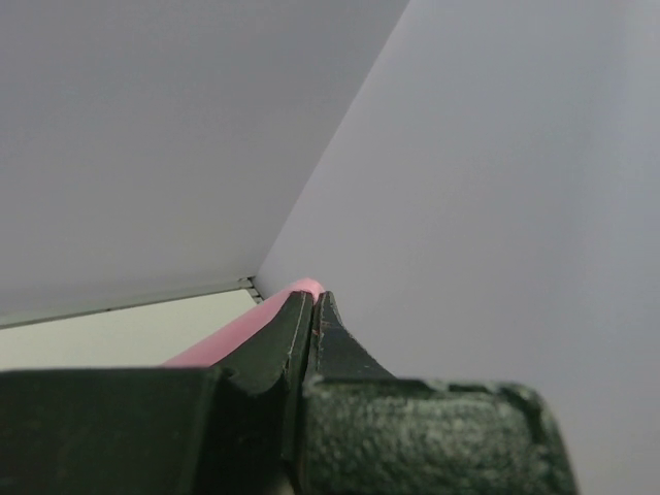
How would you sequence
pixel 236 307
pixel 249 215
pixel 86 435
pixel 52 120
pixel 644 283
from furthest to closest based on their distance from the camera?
pixel 236 307
pixel 249 215
pixel 644 283
pixel 52 120
pixel 86 435

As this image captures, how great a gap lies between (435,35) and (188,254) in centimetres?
59.2

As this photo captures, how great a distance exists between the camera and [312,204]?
0.867 metres

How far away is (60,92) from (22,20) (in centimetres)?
7.8

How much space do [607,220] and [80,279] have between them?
2.618 feet

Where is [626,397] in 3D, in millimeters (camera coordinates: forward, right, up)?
(527, 393, -191)

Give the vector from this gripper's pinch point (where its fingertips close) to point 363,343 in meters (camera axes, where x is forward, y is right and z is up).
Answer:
(0.653, 0.075, -0.164)

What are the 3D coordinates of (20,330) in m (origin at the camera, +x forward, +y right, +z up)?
(0.616, -0.473, -0.121)

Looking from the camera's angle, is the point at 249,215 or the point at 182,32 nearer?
the point at 182,32

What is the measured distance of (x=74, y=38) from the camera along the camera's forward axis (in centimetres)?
42.9

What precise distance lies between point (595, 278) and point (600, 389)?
0.151m

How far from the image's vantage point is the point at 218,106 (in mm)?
601

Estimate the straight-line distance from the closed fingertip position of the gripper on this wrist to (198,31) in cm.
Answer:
48.9

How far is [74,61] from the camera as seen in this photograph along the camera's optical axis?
0.443 metres

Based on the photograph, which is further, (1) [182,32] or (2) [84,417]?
(1) [182,32]

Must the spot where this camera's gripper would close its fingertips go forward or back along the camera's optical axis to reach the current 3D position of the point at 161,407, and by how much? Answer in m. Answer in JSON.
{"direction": "back", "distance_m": 0.117}

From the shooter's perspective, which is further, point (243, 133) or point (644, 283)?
point (243, 133)

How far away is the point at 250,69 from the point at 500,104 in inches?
14.83

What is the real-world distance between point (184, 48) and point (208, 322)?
506 millimetres

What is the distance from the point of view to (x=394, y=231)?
740mm

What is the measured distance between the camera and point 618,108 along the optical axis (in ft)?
1.686

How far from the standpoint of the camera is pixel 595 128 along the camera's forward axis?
531 millimetres

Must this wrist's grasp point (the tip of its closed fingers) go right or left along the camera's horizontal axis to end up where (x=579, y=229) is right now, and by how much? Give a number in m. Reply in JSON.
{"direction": "right", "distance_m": 0.349}

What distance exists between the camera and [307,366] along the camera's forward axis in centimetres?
8.3

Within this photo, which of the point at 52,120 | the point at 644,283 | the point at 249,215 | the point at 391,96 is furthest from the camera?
the point at 249,215

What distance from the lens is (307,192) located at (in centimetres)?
87.4

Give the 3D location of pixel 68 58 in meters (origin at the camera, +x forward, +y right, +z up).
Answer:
(0.438, -0.284, 0.212)
